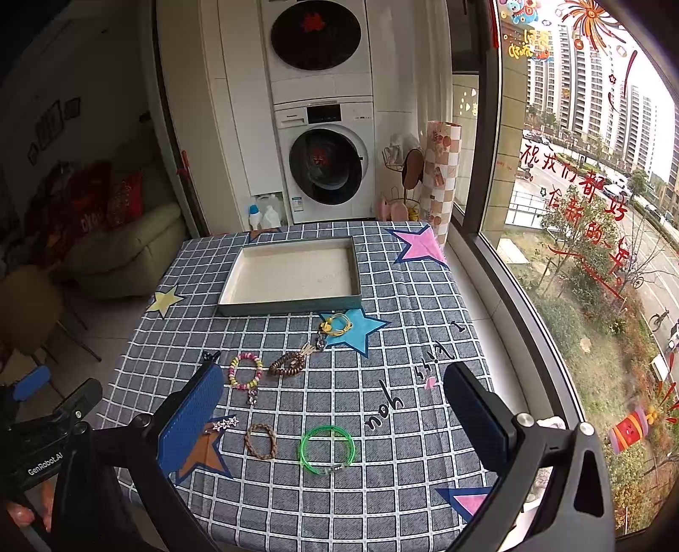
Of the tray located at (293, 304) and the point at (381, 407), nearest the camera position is the point at (381, 407).
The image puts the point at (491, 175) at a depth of 43 inches.
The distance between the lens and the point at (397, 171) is 61 inches.
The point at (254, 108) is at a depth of 51 inches.
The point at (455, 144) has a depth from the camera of 40 inches.
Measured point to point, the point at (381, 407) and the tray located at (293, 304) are 10 inches apart.
